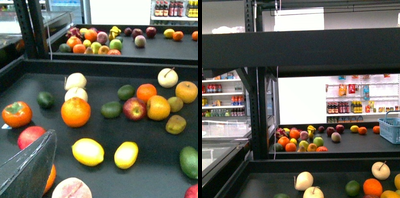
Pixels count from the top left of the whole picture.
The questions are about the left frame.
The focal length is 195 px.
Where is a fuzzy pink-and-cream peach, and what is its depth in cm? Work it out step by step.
Pixel: (71, 194)
Edge pixels: (52, 193), (91, 193)
Apparent size = 91 - 52 = 39 px
Real size ≈ 7.8 cm
Distance from the camera = focal length · real size / apparent size = 195 · 7.8 / 39 = 39.0 cm
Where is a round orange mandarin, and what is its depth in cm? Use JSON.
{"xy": [76, 112], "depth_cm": 62.3}
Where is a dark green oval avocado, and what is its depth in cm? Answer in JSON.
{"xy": [191, 161], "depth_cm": 48.6}
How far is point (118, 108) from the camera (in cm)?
70.2
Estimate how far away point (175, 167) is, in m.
0.53
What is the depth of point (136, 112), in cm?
66.1
